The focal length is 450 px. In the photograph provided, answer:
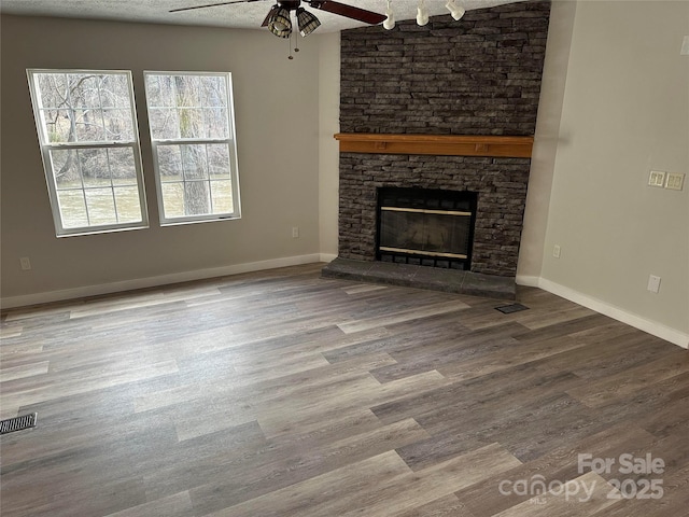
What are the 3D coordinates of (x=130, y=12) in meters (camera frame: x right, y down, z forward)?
(-1.61, -1.86, 3.40)

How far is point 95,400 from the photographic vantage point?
8.68 ft

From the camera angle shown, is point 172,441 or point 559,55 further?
point 559,55

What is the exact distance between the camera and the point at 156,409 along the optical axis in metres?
2.55

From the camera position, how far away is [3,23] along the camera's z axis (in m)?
3.42

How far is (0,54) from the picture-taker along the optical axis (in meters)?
3.46

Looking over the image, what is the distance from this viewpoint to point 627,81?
11.2 ft

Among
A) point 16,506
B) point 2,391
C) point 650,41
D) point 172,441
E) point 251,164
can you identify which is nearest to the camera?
point 16,506

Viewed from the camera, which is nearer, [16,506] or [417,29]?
[16,506]

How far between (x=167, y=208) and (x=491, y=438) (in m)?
3.50

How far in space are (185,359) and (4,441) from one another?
104 centimetres

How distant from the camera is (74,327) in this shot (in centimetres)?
352

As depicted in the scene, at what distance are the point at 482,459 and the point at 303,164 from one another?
3436 millimetres

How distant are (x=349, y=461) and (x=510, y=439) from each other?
0.85 m

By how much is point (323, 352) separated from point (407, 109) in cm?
253

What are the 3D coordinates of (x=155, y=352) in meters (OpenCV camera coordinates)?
(-1.33, 0.66, 3.17)

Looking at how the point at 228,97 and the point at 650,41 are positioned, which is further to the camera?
the point at 228,97

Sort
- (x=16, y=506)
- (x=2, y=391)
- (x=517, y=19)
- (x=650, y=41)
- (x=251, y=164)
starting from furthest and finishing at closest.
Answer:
1. (x=251, y=164)
2. (x=517, y=19)
3. (x=650, y=41)
4. (x=2, y=391)
5. (x=16, y=506)

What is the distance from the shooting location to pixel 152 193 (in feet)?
13.8

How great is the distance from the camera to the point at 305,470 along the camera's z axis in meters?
2.13

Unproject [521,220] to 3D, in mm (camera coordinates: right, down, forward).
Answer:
(1686, -364, 4289)

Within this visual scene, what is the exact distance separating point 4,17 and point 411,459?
4.22 meters

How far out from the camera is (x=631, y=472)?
211cm
